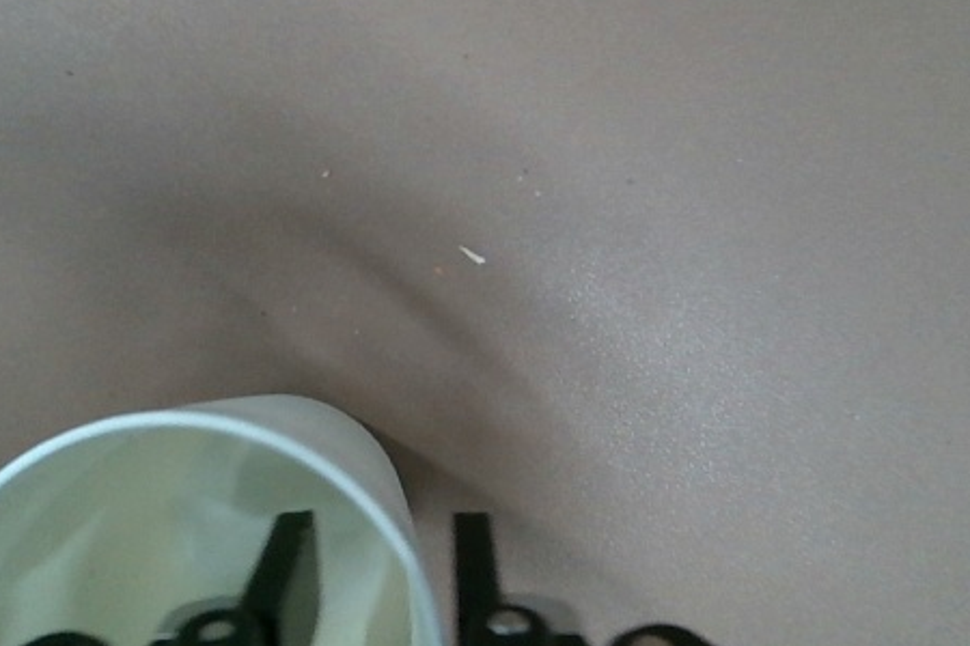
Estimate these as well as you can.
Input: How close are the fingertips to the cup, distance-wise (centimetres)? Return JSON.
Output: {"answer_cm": 5.4}
